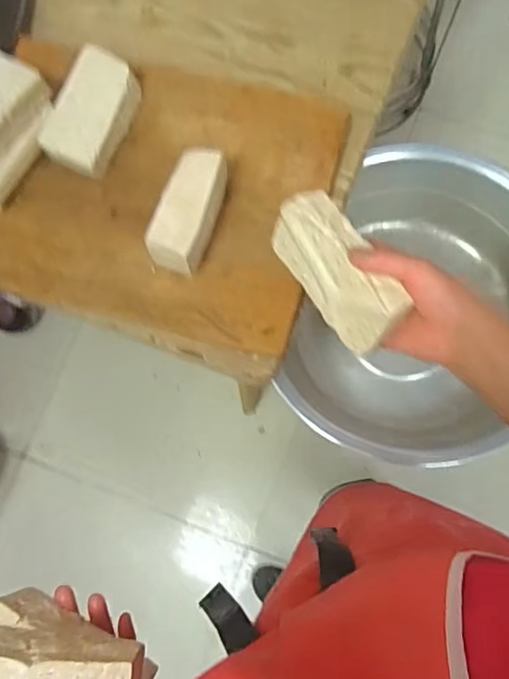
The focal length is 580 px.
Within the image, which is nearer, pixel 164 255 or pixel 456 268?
pixel 164 255

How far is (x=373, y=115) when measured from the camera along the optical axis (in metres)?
0.767

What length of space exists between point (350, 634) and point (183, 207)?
1.627 feet

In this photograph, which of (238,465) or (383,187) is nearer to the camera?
(383,187)

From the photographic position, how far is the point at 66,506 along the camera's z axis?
1389mm

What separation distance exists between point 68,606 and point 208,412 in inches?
37.56

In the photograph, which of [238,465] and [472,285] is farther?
[238,465]

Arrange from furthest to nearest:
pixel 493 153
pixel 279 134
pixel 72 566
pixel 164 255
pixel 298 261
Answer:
pixel 493 153, pixel 72 566, pixel 279 134, pixel 164 255, pixel 298 261

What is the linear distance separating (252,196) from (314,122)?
0.119m

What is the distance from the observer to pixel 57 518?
4.554 feet

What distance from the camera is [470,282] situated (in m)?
1.006

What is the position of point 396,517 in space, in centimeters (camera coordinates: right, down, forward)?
(15.5, 19.5, 61.0)

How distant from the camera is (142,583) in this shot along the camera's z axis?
133.2 cm

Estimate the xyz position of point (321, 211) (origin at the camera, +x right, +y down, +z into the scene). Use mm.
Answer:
(57, -102, 496)

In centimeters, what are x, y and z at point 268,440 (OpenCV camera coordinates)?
(3.5, 24.6, 137.3)

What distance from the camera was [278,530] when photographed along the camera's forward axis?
4.406 ft

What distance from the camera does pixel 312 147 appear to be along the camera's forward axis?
0.749 metres

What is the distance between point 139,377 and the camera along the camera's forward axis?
4.746ft

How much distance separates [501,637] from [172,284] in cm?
56.9

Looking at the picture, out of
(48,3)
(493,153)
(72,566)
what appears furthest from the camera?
(493,153)

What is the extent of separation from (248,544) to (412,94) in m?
1.159

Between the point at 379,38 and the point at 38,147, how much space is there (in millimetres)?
447

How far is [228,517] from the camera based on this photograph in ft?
4.424
